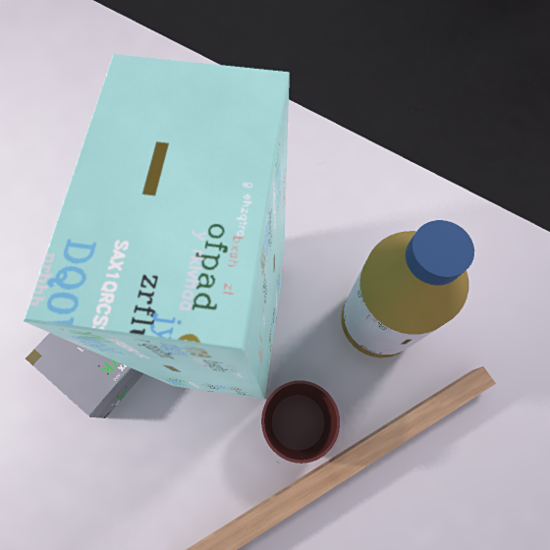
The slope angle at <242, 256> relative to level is 0 degrees.
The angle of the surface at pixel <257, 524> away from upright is 90 degrees.
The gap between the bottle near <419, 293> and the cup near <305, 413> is 5 cm.
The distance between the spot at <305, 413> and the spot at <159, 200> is 23 cm.
